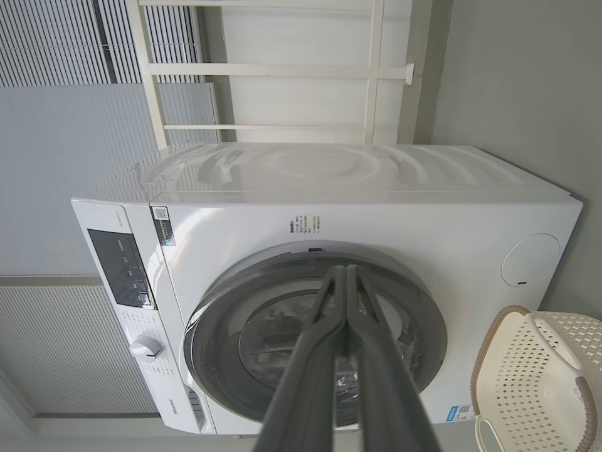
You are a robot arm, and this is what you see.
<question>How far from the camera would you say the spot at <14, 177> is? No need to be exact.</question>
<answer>1.26 m</answer>
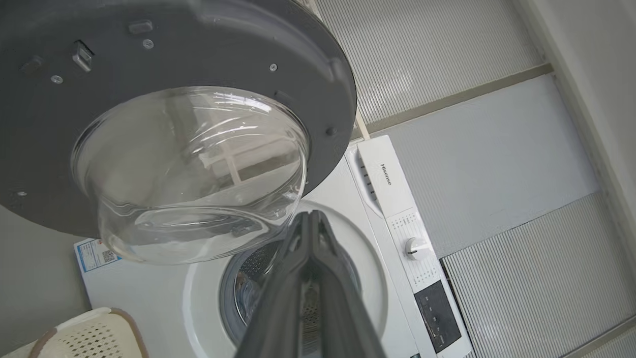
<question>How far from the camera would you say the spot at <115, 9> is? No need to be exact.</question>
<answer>0.14 m</answer>
